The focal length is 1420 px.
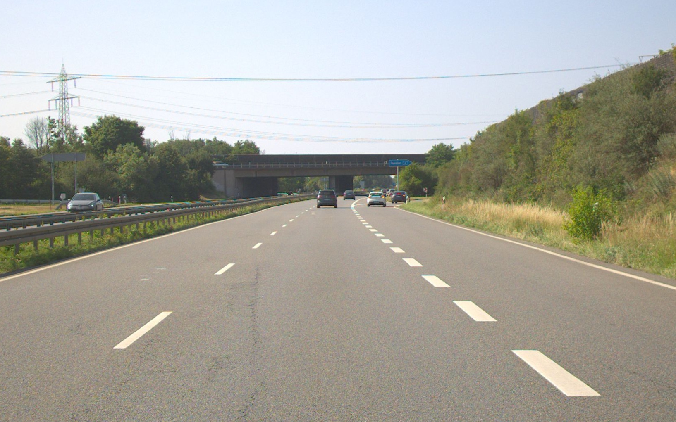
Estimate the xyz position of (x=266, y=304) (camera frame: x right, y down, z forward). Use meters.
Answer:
(-0.96, 1.26, 19.14)

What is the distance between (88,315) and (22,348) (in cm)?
370

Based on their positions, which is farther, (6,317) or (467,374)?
(6,317)

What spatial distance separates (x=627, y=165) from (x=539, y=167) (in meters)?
21.7

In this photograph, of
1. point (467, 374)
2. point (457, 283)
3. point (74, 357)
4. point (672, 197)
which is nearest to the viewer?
point (467, 374)

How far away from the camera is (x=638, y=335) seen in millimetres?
15306

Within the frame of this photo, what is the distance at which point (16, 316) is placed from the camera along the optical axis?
1735 centimetres

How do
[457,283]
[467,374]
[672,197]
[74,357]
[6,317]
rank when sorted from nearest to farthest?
[467,374] → [74,357] → [6,317] → [457,283] → [672,197]

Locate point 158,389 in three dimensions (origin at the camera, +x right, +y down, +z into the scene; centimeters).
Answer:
(-138, 136, 1087)

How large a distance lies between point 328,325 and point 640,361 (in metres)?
4.41

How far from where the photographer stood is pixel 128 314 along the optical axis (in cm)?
1748

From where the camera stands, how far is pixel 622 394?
10.7m

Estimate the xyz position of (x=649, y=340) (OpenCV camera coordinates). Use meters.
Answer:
(3.21, 1.33, 14.59)

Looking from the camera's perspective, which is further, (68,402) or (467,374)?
(467,374)

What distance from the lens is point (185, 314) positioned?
57.4 feet

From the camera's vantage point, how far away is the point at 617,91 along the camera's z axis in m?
55.8

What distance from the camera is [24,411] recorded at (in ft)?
32.1

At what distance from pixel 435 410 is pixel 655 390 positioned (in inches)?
81.5

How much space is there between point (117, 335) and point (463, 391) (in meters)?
5.23

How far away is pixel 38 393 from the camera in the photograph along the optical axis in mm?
10663

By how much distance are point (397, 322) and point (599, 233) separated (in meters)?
18.8

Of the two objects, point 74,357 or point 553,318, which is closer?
point 74,357

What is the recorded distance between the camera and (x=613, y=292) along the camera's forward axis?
69.9ft
